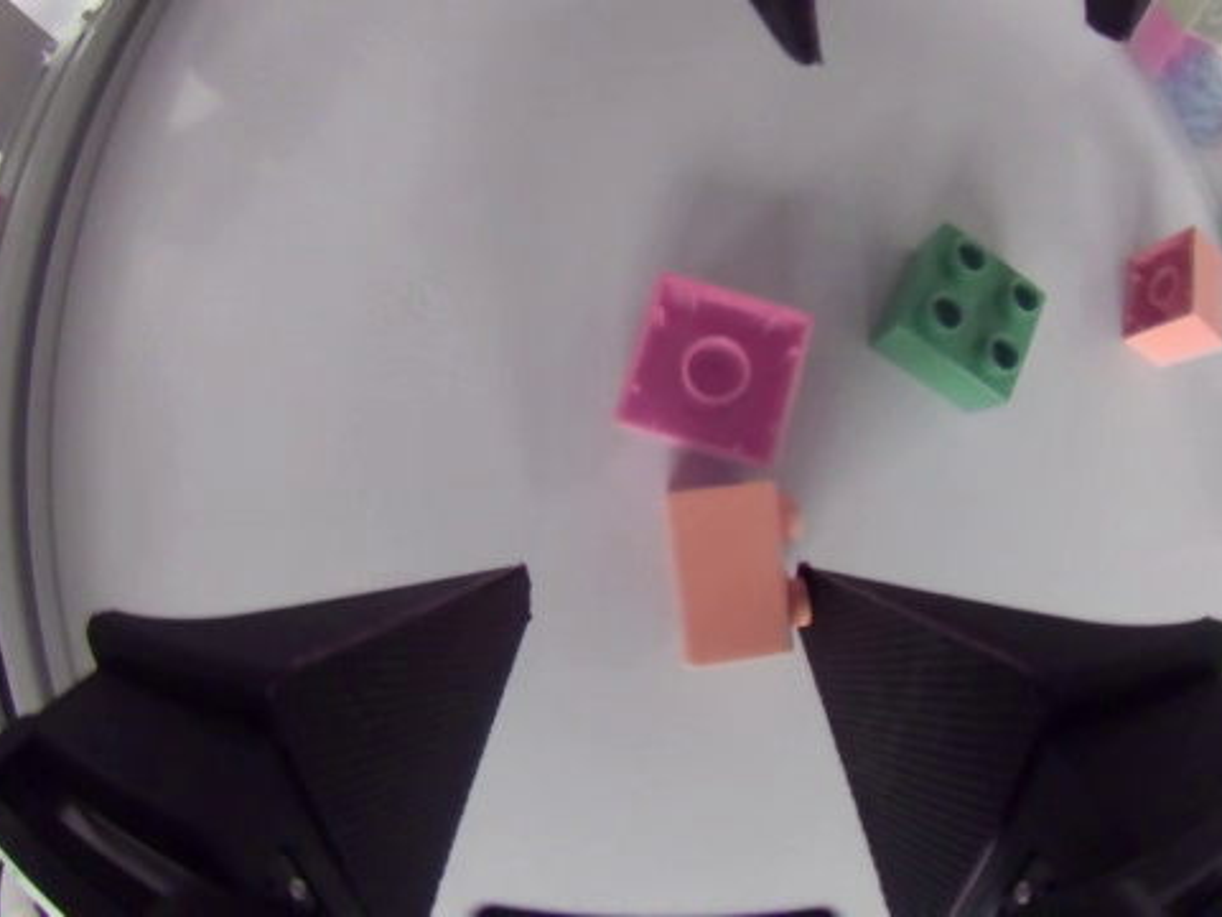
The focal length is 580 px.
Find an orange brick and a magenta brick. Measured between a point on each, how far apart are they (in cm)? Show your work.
Orange brick: pixel (734, 523), depth ≈ 9.8 cm
Magenta brick: pixel (711, 380), depth ≈ 11.2 cm
Difference in the image plane ≈ 2.6 cm
Depth difference = 11.2 − 9.8 = 1.4 cm
Total distance = √(difference in the image plane² + depth difference²) = √(2.6² + 1.4²) = 3.0 cm
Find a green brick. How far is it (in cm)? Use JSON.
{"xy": [955, 329], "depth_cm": 11.0}
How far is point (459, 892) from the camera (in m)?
0.117
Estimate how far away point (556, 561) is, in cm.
12.7
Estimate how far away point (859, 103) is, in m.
0.141
